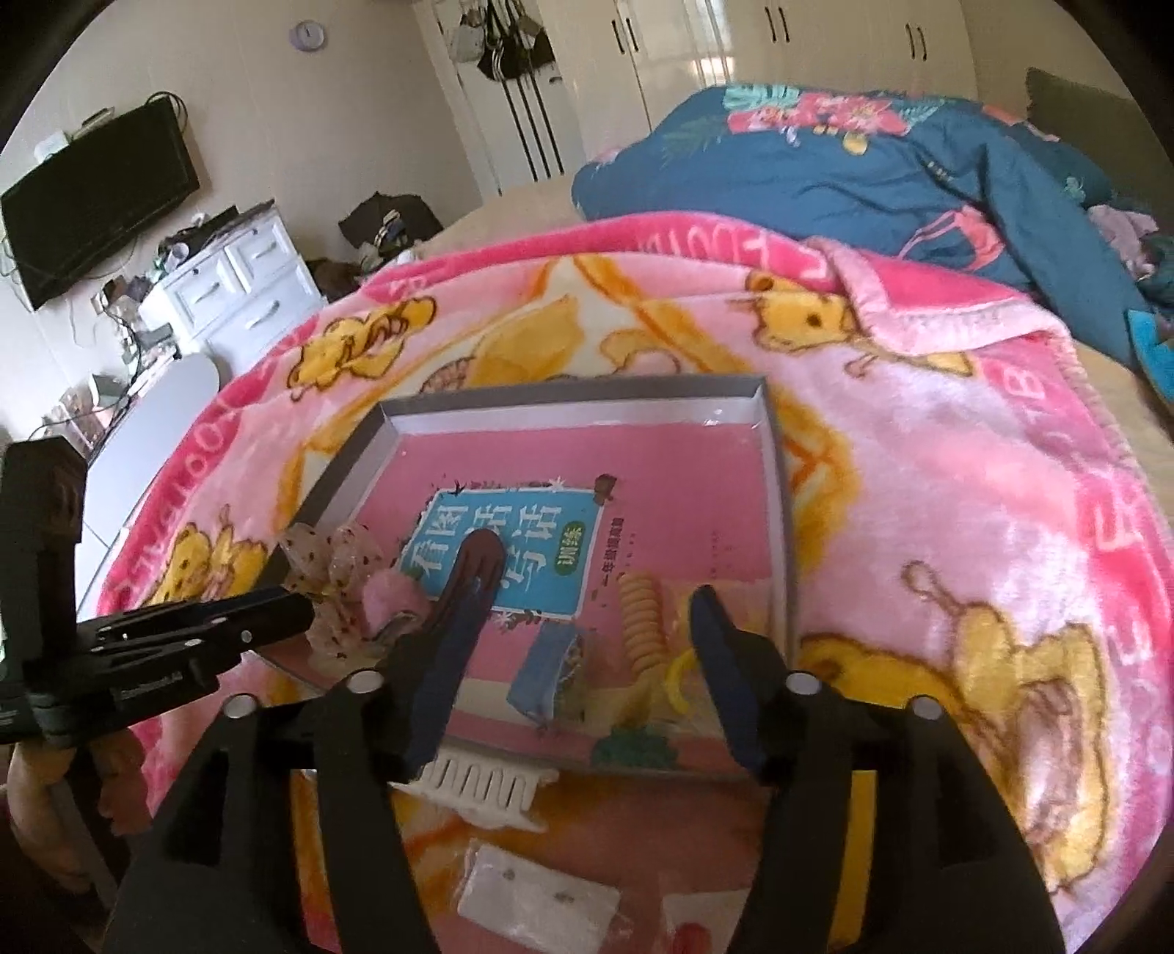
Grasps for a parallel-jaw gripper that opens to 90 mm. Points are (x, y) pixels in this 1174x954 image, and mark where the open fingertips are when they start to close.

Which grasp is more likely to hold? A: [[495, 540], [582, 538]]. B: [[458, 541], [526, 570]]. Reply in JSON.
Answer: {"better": "B", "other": "finger_hits_object"}

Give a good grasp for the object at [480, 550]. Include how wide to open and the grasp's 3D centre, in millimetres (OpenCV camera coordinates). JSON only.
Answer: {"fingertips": [[451, 549], [522, 575]], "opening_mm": 54, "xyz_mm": [-56, 45, 251]}

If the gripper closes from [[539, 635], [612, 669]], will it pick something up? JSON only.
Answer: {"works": true}

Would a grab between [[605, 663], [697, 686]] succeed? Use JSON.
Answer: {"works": false, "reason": "misses"}

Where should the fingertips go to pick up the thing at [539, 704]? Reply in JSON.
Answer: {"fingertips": [[504, 675], [619, 688]]}

